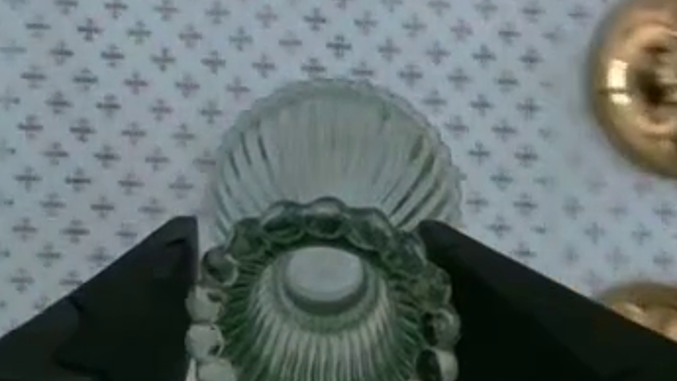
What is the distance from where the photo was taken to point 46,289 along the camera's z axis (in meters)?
0.192

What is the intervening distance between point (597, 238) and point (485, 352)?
15.4 centimetres

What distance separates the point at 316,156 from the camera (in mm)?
109

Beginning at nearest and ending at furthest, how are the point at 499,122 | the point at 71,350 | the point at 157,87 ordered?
1. the point at 71,350
2. the point at 157,87
3. the point at 499,122

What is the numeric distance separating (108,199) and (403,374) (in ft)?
0.435

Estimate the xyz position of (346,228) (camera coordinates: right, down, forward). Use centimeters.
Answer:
(0.1, 0.5, 8.9)

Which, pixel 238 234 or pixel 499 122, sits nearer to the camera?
pixel 238 234

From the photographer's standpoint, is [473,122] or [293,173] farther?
[473,122]

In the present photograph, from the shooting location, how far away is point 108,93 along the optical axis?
0.192 meters

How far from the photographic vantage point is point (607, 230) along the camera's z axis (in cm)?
22.4

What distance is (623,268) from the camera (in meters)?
0.226

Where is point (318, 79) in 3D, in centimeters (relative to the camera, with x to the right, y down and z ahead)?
(-0.7, -3.6, 20.5)

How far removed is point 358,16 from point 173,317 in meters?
0.146

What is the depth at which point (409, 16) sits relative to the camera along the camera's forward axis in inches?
8.23

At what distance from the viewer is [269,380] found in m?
0.092

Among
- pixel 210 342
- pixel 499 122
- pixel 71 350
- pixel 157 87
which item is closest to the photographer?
pixel 71 350

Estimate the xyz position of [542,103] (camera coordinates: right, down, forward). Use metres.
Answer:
(0.066, -0.029, 0.218)

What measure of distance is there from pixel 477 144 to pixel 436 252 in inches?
4.89

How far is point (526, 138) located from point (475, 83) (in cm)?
2.5

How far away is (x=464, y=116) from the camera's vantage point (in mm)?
214

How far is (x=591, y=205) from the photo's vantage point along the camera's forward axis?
0.223 m

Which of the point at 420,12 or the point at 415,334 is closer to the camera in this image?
the point at 415,334
